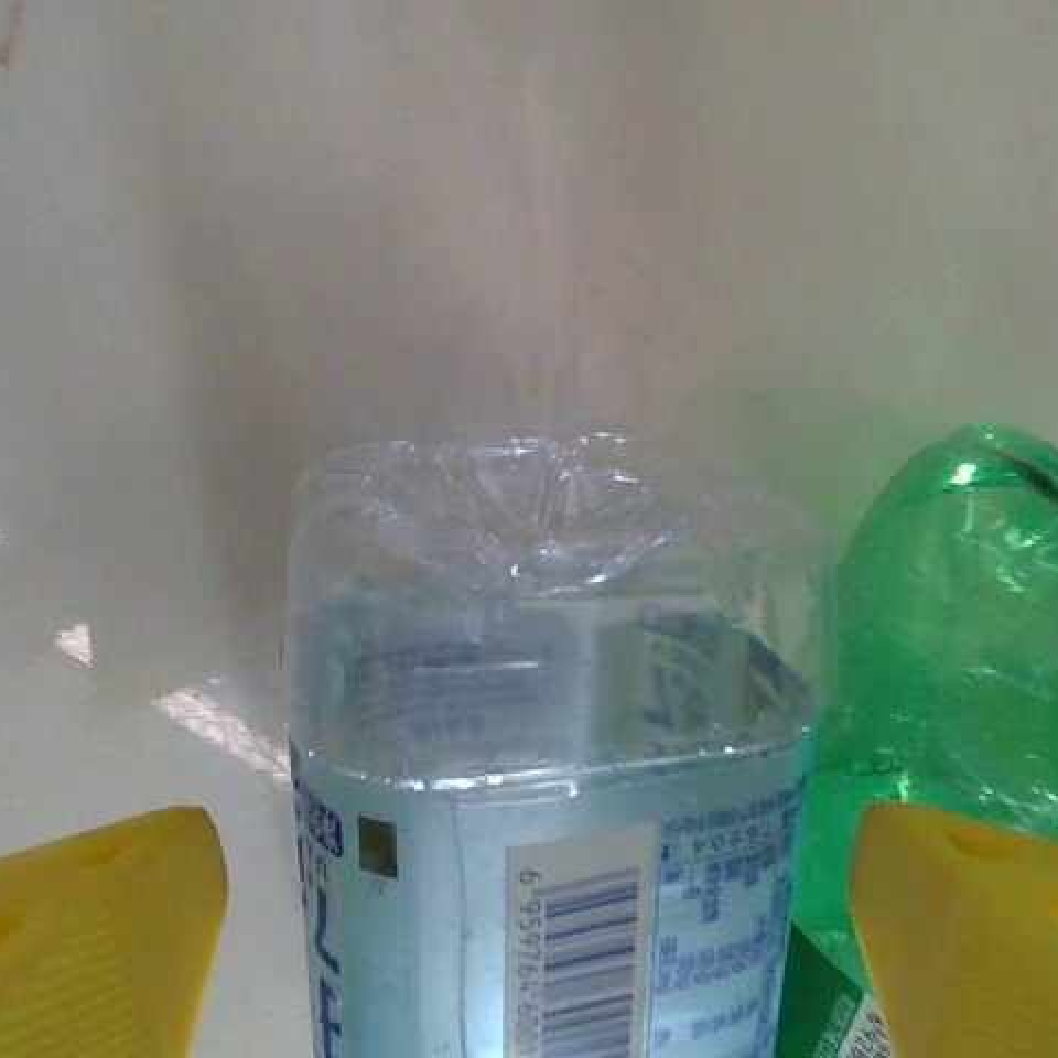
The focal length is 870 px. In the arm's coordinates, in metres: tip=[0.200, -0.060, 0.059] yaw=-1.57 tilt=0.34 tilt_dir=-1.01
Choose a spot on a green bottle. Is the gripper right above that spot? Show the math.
Green bottle: at (1032, 607)
Where the gripper would land: (452, 680)
Offset right in the image ≈ 0.089 m
Offset up in the image ≈ 0.009 m
Image right, in the arm's axes = (cos(yaw), sin(yaw)) = (cos(-1.57), sin(-1.57)) = (0.001, -1.000)
Image up, in the arm's axes = (-sin(yaw), cos(yaw)) = (1.000, 0.001)
Move = offset right × image right + offset up × image up = 0.089 × (0.001, -1.000) + 0.009 × (1.000, 0.001) = (0.009, -0.089) m
Goal = tip + move = (0.200, -0.060) + (0.009, -0.089) = (0.209, -0.149) m
Distance to move = √(0.009² + (-0.089)²) = 0.089 m
Lined up (within 0.02 m)? 0.089 ≥ 0.02, so no
